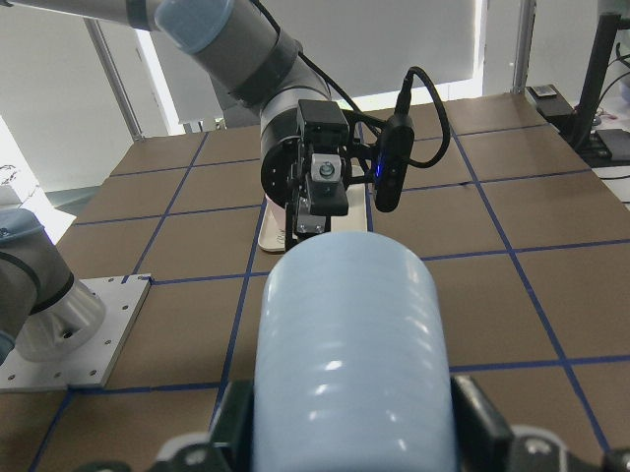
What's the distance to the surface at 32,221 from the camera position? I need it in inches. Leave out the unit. 26.6
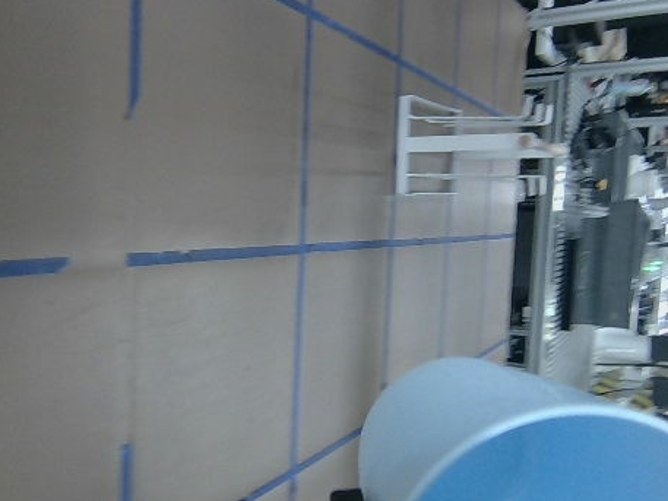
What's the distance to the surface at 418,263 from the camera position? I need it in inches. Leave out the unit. 40.3
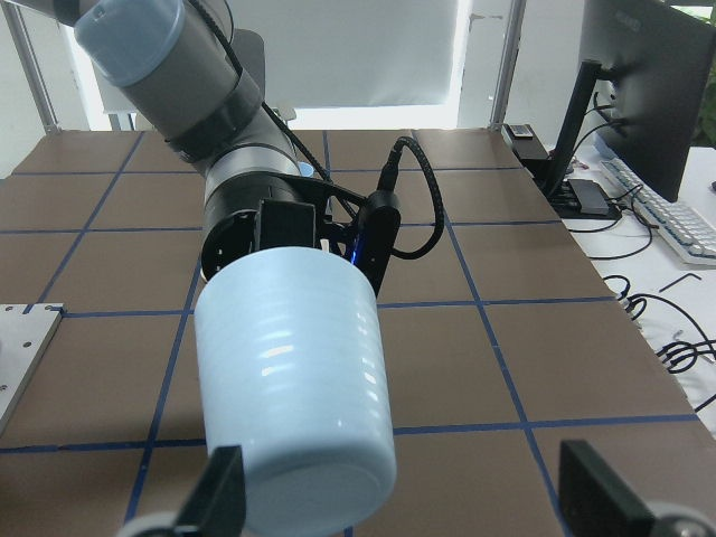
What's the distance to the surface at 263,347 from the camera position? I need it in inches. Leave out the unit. 6.8
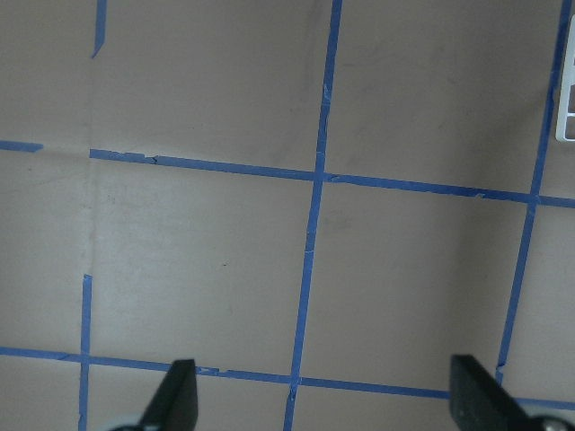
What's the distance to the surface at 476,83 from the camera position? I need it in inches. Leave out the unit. 17.4
